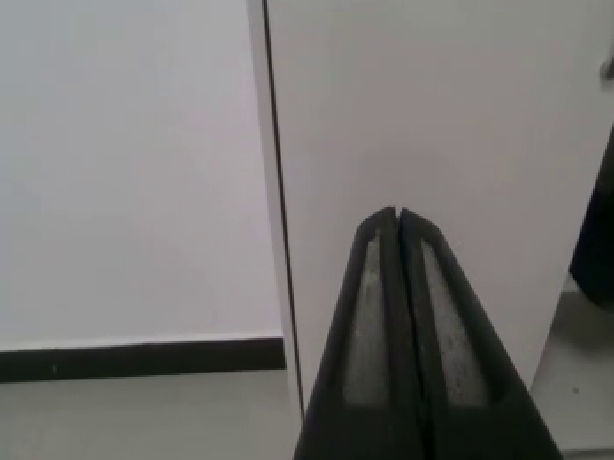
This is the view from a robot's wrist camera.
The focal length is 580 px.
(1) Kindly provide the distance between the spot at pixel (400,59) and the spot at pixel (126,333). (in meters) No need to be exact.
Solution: 0.74 meters
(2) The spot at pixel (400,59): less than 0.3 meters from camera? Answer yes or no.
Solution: No
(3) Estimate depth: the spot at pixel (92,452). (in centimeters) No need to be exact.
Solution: 91 centimeters
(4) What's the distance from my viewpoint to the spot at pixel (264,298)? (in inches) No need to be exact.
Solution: 36 inches
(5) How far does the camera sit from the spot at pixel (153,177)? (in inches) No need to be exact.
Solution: 31 inches
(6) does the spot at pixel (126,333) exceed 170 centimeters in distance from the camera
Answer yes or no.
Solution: No
